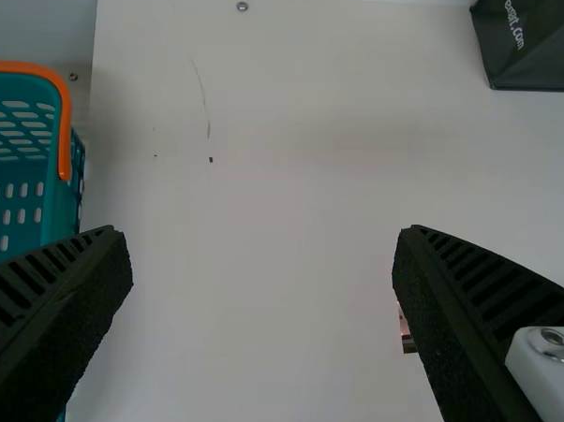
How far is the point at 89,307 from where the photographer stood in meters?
0.090

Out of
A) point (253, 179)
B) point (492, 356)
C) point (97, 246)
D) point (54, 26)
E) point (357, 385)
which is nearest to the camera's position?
point (492, 356)

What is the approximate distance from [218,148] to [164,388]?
0.791 ft

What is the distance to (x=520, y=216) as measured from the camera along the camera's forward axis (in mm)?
418

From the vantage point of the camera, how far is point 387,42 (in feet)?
1.514

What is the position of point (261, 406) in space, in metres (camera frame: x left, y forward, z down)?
(0.018, 0.337, 0.179)

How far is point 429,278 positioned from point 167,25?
451mm

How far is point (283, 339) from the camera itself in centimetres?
35.4

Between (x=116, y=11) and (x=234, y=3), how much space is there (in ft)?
0.462

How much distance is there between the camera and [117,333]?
34.0 cm

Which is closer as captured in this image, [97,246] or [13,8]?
[97,246]

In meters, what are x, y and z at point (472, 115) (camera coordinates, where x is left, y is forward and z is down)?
(-0.238, 0.446, -0.119)

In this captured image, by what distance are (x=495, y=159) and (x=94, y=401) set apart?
0.494 m

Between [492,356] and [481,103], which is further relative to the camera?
[481,103]

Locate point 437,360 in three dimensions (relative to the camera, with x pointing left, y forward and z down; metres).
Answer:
(-0.036, 0.083, 0.034)

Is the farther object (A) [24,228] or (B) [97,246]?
(A) [24,228]

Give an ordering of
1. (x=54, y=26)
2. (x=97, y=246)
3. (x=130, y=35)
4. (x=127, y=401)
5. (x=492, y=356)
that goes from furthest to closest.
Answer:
(x=54, y=26) → (x=130, y=35) → (x=127, y=401) → (x=97, y=246) → (x=492, y=356)

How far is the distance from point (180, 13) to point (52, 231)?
29.8 cm

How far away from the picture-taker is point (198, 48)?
427 mm

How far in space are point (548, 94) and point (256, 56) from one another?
0.385 metres

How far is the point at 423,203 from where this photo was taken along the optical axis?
1.339 feet

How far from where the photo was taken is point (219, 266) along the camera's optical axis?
0.366m

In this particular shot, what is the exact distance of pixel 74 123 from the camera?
0.419 meters
